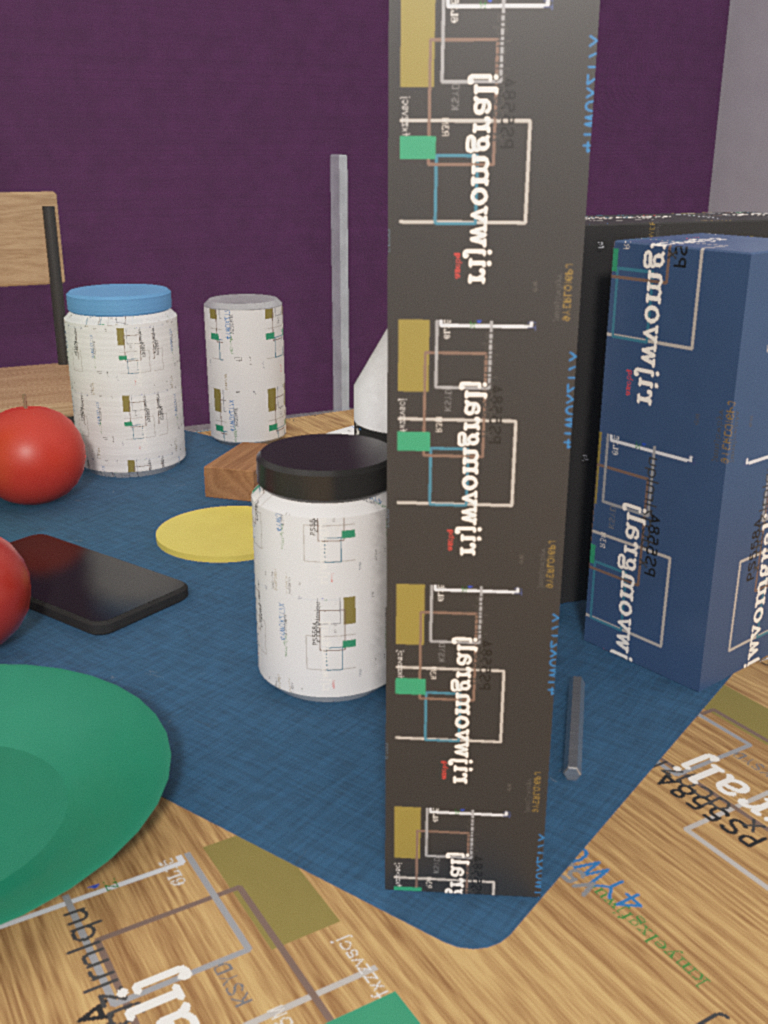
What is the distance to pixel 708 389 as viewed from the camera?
0.455 metres

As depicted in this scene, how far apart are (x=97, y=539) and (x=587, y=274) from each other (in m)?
0.360

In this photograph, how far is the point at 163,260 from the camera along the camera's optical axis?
136.81 inches

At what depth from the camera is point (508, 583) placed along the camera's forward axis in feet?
1.053

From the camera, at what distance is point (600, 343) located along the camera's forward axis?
0.544 meters

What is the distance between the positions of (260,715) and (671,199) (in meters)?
4.246

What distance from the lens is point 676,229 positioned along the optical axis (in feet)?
1.765

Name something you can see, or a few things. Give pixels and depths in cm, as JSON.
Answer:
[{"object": "coaster", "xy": [209, 535], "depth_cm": 68.0}]

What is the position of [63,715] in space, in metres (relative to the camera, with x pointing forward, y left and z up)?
(0.450, 0.140, -0.089)

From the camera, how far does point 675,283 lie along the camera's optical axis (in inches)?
17.98

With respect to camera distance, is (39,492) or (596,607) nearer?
(596,607)

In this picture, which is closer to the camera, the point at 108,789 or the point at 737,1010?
the point at 737,1010

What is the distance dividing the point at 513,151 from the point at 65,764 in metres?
0.301

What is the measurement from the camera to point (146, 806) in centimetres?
37.6

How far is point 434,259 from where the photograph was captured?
0.950 ft

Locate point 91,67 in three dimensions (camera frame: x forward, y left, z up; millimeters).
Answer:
(3201, 906, 1376)

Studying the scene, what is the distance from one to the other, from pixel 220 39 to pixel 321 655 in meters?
3.316

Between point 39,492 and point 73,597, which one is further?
point 39,492
